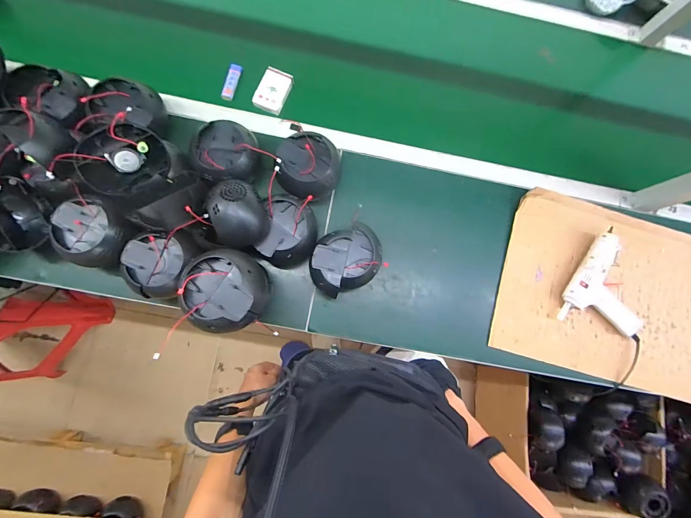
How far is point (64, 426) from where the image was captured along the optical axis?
125.6 centimetres

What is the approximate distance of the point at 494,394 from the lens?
1.210 m

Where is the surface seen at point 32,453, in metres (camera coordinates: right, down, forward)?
(-1.092, 0.677, 1.131)

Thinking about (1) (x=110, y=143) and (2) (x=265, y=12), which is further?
(2) (x=265, y=12)

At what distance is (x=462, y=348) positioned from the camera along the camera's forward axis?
67.5 cm

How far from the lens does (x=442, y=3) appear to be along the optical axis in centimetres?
94.5

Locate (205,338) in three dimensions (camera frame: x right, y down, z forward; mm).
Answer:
(-572, 325, 1326)

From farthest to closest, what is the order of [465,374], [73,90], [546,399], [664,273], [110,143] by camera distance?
[465,374] > [546,399] > [664,273] > [73,90] > [110,143]

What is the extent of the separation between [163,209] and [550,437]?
1251mm

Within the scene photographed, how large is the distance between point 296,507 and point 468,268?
1.842 ft

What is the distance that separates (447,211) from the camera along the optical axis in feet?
2.294

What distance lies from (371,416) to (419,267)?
14.97 inches

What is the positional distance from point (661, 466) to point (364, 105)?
1.563 meters

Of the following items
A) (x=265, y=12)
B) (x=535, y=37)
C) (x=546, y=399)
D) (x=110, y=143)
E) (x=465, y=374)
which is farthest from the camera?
(x=465, y=374)

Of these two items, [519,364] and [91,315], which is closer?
[519,364]

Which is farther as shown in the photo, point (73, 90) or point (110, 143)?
point (73, 90)

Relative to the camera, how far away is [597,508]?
3.423ft

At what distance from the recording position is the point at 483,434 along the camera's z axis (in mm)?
474

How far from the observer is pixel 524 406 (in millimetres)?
1102

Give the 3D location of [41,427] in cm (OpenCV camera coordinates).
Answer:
(-116.4, 64.5, 124.2)

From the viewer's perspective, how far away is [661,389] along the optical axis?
0.666 meters

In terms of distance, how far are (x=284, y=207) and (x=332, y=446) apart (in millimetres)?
415

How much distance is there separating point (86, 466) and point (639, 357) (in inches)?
65.85
